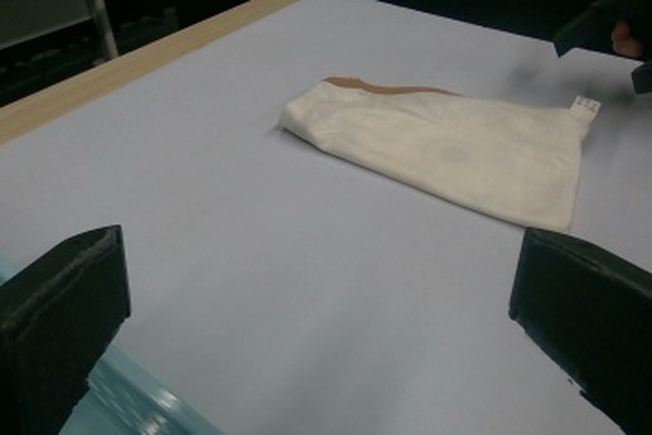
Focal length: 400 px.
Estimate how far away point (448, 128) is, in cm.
35.1
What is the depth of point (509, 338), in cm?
22.2
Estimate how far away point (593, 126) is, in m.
0.373
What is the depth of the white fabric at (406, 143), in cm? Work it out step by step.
Actual size ~ 23.5 cm
Edges: (283, 125), (578, 170)
Size in pixels = sqrt((578 - 283)**2 + (170 - 125)**2) = 298 px
Depth = focal length * actual size / size in pixels = 400 * 23.5 / 298 = 31.5 cm
